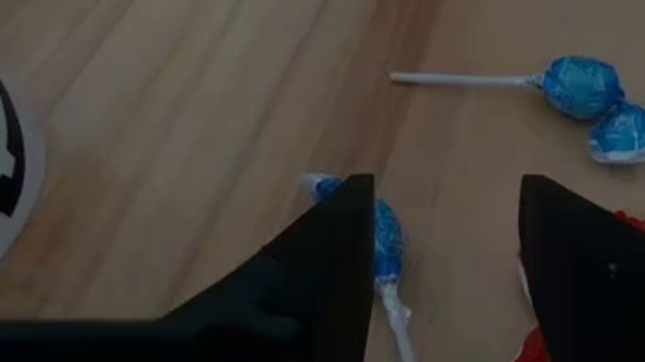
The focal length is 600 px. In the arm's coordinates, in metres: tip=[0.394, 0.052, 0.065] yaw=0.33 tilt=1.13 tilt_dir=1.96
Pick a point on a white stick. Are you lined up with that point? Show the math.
White stick: at (399, 324)
Where the gripper would land, going straight down: (476, 345)
Gap right in the image ≈ -0.019 m
Gap up in the image ≈ 0.006 m
Image right, in the arm's axes = (cos(yaw), sin(yaw)) = (cos(0.33), sin(0.33)) = (0.946, 0.324)
Image up, in the arm's axes = (-sin(yaw), cos(yaw)) = (-0.324, 0.946)
Move = gap right × image right + gap up × image up = -0.019 × (0.946, 0.324) + 0.006 × (-0.324, 0.946) = (-0.020, 0.000) m
Target = tip + move = (0.394, 0.052) + (-0.020, 0.000) = (0.374, 0.052) m
Distance to move = √((-0.020)² + 0.000²) = 0.02000 m
Lined up (within 0.02 m)? 0.02000 ≥ 0.02, so no
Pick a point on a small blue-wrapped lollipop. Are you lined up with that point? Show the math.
Small blue-wrapped lollipop: at (577, 85)
Where the gripper would land, going straight down: (476, 345)
Gap right in the image ≈ 0.039 m
Gap up in the image ≈ 0.070 m
Image right, in the arm's axes = (cos(yaw), sin(yaw)) = (cos(0.33), sin(0.33)) = (0.946, 0.324)
Image up, in the arm's axes = (-sin(yaw), cos(yaw)) = (-0.324, 0.946)
Move = gap right × image right + gap up × image up = 0.039 × (0.946, 0.324) + 0.070 × (-0.324, 0.946) = (0.014, 0.079) m
Target = tip + move = (0.394, 0.052) + (0.014, 0.079) = (0.408, 0.131) m
Distance to move = √(0.014² + 0.079²) = 0.080 m
Lined up (within 0.02 m)? 0.080 ≥ 0.02, so no
